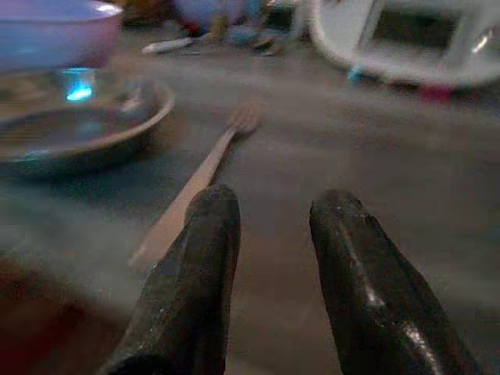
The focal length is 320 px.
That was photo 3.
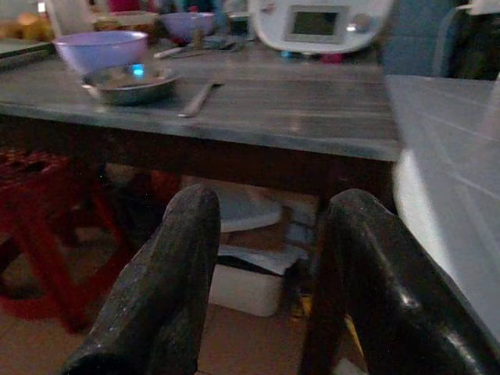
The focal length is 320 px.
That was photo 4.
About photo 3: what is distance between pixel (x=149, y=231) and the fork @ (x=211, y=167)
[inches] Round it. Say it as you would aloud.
Three inches
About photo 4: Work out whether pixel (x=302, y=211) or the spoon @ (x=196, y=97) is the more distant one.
Pixel (x=302, y=211)
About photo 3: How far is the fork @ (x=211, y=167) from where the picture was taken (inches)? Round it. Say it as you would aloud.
Eight inches
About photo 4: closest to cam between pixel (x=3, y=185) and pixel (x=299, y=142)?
Pixel (x=299, y=142)
